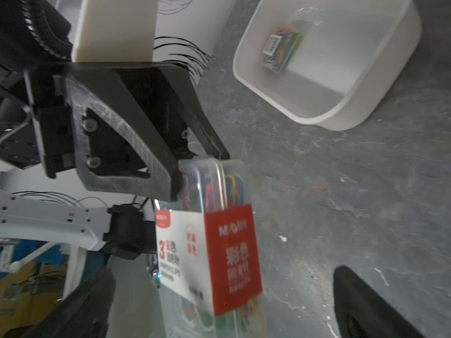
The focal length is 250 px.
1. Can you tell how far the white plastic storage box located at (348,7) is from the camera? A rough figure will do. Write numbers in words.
thirteen inches
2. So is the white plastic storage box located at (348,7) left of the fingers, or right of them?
right
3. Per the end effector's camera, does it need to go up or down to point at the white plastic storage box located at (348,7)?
up
